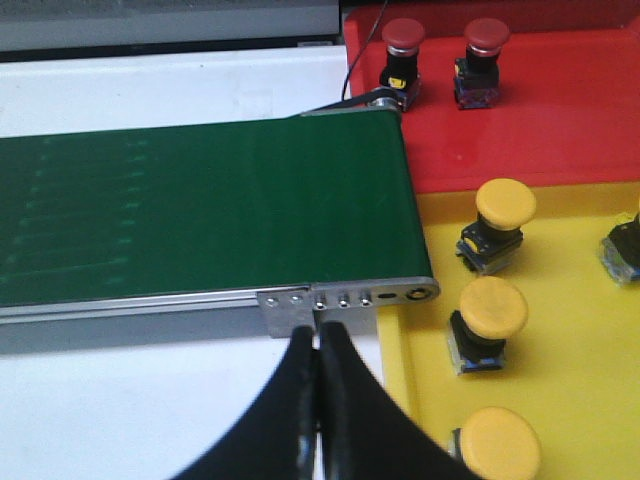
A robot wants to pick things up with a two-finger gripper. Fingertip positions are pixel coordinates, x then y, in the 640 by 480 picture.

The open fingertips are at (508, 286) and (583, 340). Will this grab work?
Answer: No

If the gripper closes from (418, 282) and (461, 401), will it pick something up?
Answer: No

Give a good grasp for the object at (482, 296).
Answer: [[439, 301], [531, 351]]

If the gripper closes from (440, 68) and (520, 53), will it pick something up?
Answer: Yes

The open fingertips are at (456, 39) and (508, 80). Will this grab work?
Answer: Yes

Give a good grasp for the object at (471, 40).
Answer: [[447, 55], [514, 65]]

